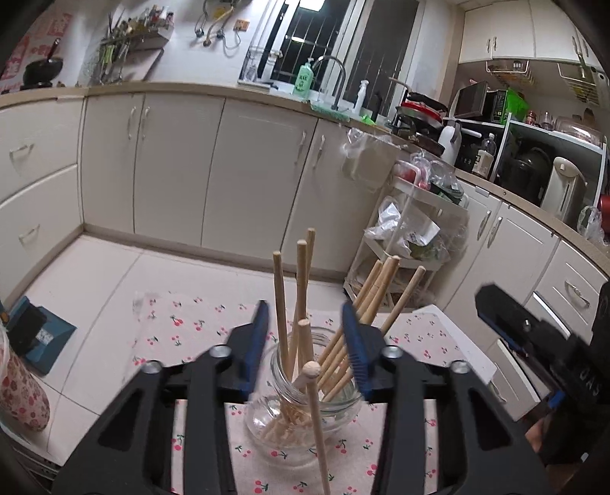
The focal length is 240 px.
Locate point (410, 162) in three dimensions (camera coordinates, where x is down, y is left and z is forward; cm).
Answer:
(-35.2, -43.8, 85.1)

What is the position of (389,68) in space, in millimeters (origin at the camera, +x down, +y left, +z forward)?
(-1293, -623, 1241)

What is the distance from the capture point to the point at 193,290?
878mm

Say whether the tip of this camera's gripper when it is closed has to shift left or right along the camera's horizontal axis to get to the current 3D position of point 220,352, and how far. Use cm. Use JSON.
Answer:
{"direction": "left", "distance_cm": 3.0}

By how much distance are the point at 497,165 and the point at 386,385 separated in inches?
52.43

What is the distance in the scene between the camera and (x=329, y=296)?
1111 millimetres

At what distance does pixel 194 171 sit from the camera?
0.856m

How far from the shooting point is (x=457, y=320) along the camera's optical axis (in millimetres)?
854

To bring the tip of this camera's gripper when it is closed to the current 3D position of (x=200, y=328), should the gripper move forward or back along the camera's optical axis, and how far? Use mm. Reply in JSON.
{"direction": "forward", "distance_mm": 127}

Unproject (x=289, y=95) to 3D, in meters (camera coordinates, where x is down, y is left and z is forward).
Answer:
(-0.932, 0.082, 1.216)

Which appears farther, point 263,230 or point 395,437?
point 263,230

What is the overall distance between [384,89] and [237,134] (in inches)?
47.08

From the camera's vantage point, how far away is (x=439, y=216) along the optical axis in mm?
881

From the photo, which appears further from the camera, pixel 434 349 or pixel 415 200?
pixel 415 200

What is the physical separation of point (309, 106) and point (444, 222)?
0.739 metres

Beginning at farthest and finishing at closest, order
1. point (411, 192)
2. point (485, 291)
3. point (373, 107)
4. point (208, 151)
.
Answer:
point (373, 107) > point (208, 151) > point (411, 192) > point (485, 291)

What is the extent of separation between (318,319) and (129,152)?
1021 mm

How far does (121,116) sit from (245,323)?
103.0 centimetres

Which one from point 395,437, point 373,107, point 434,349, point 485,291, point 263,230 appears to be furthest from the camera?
point 373,107

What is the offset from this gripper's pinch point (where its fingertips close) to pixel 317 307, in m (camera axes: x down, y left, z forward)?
(0.229, -0.064, 0.886)

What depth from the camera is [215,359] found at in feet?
0.237

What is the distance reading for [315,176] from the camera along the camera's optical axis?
92.2 cm

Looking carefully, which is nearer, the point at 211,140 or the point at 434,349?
the point at 434,349

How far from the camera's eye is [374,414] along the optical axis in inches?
8.43

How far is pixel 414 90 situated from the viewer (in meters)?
1.217

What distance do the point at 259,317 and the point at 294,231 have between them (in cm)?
95.0

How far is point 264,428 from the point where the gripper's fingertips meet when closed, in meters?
0.139
